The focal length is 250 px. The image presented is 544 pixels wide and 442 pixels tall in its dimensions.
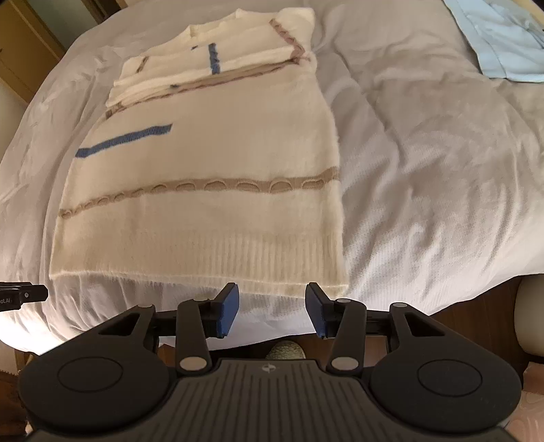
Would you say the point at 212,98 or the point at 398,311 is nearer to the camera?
the point at 398,311

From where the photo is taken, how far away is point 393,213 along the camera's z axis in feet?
0.82

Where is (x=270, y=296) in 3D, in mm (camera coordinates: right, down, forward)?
(-2, 75, 248)

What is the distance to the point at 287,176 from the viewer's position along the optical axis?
27.5 cm

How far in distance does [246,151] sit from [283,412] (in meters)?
0.28

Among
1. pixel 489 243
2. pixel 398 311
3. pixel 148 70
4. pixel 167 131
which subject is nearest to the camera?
pixel 398 311

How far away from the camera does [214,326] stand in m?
0.09

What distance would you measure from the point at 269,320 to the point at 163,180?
0.21 meters

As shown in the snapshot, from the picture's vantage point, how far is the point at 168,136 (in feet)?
1.09

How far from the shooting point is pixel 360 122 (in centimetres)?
29.3

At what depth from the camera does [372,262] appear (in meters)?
0.24

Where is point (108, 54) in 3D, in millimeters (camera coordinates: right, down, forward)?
(-493, -517, 540)

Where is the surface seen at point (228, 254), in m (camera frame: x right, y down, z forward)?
(-0.046, 0.035, 0.264)

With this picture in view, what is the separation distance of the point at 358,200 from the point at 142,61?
60.8 cm

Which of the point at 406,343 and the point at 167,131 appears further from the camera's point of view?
the point at 167,131

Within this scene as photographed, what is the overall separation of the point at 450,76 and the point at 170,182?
18.22 inches

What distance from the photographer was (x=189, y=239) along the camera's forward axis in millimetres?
276

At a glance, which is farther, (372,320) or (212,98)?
(212,98)

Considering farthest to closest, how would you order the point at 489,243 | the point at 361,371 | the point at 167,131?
the point at 167,131 → the point at 489,243 → the point at 361,371

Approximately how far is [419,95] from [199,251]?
0.36m

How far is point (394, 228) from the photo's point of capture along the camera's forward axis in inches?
9.61

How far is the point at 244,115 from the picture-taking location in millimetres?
321

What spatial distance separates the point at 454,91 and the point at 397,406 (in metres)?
0.43
